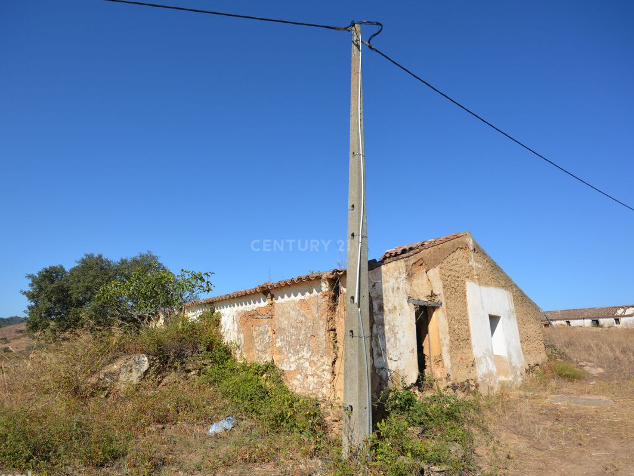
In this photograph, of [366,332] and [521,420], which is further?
[521,420]

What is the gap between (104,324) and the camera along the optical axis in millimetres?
12215

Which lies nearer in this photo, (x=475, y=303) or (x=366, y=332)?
(x=366, y=332)

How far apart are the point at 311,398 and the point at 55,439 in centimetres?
384

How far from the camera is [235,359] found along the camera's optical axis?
9.38 metres

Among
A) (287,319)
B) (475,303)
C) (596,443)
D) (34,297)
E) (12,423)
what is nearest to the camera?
(12,423)

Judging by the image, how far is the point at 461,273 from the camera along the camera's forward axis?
31.3 feet

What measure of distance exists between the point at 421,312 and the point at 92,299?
43.2 ft

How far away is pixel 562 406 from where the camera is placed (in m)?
8.46

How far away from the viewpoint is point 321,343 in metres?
7.20

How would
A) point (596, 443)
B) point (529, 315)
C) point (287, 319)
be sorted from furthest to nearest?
point (529, 315) → point (287, 319) → point (596, 443)

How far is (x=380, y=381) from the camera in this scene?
268 inches

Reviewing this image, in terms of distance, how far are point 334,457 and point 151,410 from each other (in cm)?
350

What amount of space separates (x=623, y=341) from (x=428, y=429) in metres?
13.6

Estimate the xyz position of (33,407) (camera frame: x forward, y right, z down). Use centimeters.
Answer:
(628, -469, 279)

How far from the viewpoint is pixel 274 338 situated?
8452 millimetres

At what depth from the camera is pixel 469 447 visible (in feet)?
18.8

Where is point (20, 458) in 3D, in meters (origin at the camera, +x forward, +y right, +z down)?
(4.64, -3.63, 2.70)

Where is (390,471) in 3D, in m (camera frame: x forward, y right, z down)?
(4.59, 0.85, 2.73)

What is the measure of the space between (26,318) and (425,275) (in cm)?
1594

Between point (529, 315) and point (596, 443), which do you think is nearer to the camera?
point (596, 443)

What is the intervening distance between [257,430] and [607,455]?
16.6 feet

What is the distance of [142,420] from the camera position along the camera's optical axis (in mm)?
6300
